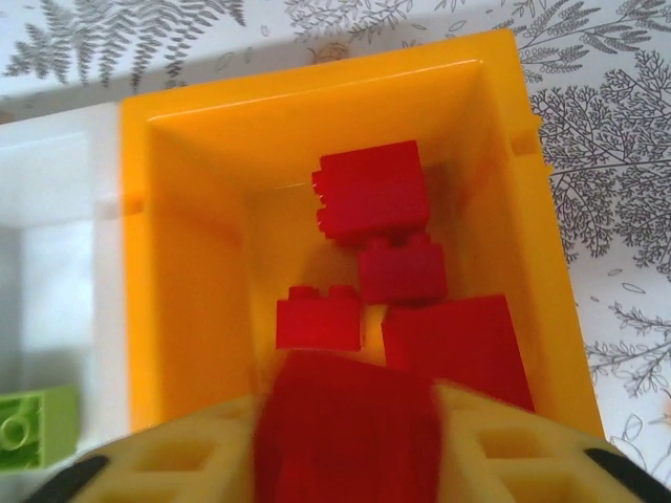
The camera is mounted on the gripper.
- How far is the red lego at (371, 189) displaced sideways from the gripper fingers? Measure in cm. Number only. Use signs: + is right.
= 1.2
- Distance between end-effector fingertips and the green brick at (38, 419)? Measure in cm. Number only.
= 15.9
- Forward distance along the gripper's pointing direction, fingertips to the red lego at (371, 189)? Measure in cm. Number only.
= 8.2
- How much more forward travel do the fingers need to be level with the orange bin at (222, 156)? Measure in cm. Number only.
= 7.9
- To grab the white bin at (61, 266), do I steer left or right?
= left
- Still short of the white bin at (61, 266) after the jaws advance 7 centimetres straight ahead?
= Yes
